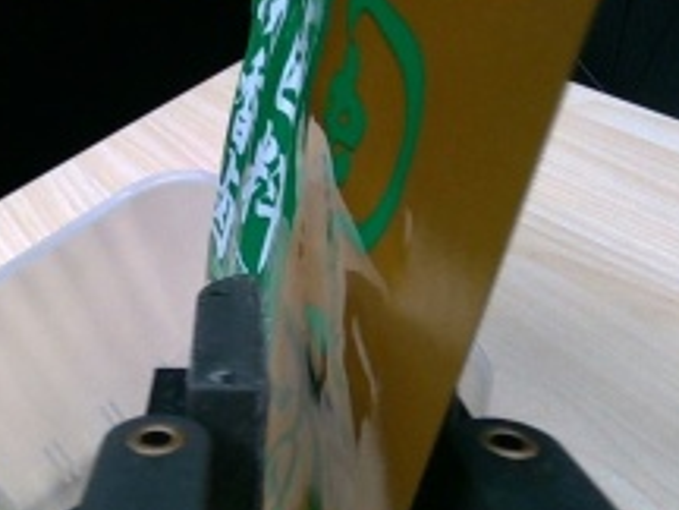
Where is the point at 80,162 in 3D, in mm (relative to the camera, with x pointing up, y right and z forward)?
(56, -154, 390)

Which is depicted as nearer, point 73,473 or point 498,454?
point 498,454

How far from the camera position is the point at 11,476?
0.748ft

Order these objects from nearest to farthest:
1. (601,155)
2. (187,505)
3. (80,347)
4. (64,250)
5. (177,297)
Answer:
(187,505), (64,250), (80,347), (177,297), (601,155)

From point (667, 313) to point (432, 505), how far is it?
0.23 meters

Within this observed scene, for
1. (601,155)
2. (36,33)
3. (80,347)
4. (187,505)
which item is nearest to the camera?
(187,505)

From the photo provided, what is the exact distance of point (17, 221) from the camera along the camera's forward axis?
356mm

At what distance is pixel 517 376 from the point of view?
26.6cm

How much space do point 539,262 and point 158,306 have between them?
16.1cm

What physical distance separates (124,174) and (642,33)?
43.32 inches

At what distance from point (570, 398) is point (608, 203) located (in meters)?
0.11

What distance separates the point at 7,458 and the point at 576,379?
20.7cm

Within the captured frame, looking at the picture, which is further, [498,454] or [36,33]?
[36,33]

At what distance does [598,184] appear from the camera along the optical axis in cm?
33.5

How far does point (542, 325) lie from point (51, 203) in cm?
25.9

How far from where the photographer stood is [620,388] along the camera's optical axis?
0.26 meters

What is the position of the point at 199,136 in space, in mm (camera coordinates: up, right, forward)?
(69, -82, 394)

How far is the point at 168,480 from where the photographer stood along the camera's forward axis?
62 mm

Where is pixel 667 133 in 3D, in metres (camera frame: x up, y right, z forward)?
(0.057, 0.153, 0.356)

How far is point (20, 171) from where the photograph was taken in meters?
0.79

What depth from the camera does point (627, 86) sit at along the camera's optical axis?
1305 mm

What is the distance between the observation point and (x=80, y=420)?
0.24 meters

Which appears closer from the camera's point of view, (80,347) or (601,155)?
(80,347)
